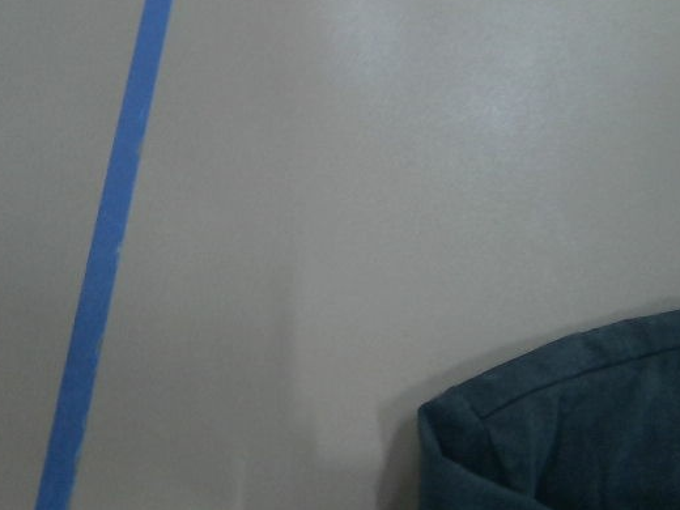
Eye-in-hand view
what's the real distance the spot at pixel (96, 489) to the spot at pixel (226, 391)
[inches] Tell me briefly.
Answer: roughly 1.9 inches
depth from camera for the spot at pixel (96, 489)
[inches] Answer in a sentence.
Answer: The spot at pixel (96, 489) sits about 7.4 inches away.
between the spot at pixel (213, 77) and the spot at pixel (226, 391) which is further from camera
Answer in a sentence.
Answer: My answer is the spot at pixel (213, 77).
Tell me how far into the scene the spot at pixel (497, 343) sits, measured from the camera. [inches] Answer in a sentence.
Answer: I'd say 8.9 inches.
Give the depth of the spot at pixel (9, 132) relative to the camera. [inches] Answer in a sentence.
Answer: It's roughly 8.4 inches from the lens.
